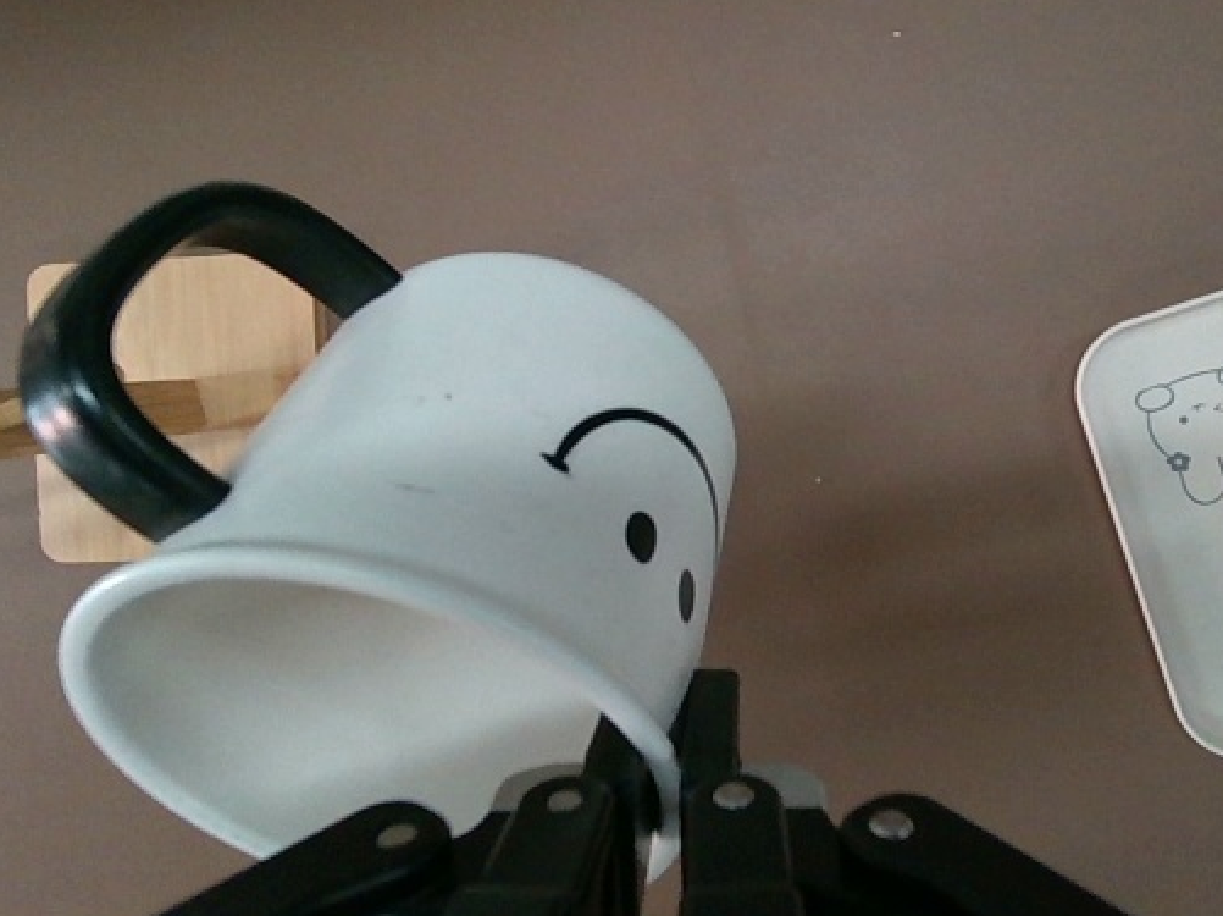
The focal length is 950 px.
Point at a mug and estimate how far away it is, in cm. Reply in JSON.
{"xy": [447, 563], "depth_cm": 12.1}
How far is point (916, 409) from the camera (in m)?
0.47
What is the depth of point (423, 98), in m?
0.49
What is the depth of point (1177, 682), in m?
0.46
